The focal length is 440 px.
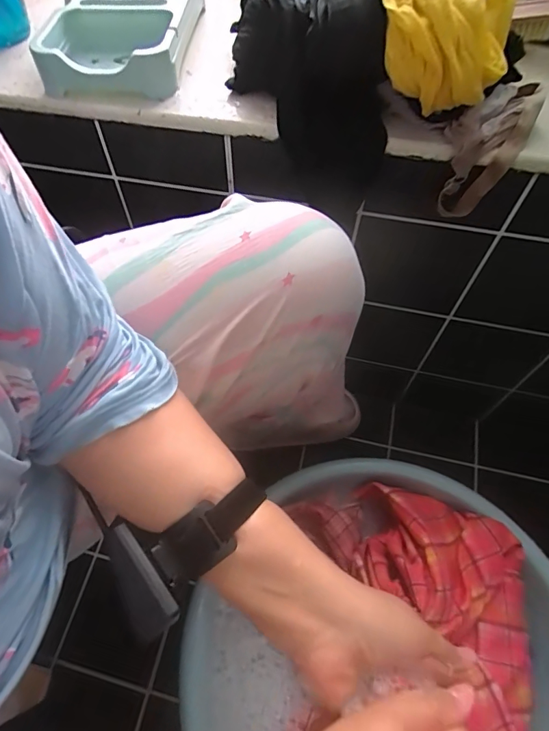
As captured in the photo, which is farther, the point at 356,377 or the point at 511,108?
the point at 356,377

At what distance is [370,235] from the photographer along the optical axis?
522 millimetres

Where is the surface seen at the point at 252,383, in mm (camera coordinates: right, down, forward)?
(-19, 16, 361)

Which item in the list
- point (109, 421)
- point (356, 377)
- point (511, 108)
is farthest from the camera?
point (356, 377)

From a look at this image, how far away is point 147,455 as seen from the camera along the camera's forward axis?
275mm

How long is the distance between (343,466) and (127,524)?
35.2 cm

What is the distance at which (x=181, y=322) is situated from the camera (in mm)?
321

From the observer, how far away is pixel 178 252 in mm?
331

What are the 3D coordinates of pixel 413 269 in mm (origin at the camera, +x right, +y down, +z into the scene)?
(169, -119, 549)

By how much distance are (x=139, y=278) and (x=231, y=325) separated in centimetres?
8.0

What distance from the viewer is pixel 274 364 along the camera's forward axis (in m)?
0.354

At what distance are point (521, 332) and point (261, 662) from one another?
52.8 cm

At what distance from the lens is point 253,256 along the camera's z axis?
32.5 cm

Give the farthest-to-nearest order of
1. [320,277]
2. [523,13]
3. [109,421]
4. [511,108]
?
[523,13] > [511,108] > [320,277] > [109,421]

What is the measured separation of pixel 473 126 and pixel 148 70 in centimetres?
31.2

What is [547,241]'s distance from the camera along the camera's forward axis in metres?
0.474

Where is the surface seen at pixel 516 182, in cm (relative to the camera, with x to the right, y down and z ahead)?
(22.4, -17.1, 42.3)

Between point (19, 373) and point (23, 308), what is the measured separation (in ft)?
0.129

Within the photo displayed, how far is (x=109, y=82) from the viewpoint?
1.409 feet

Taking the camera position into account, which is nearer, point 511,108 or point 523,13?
point 511,108

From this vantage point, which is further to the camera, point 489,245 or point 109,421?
point 489,245

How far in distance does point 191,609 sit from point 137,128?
55.6 cm

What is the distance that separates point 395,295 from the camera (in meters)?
0.593
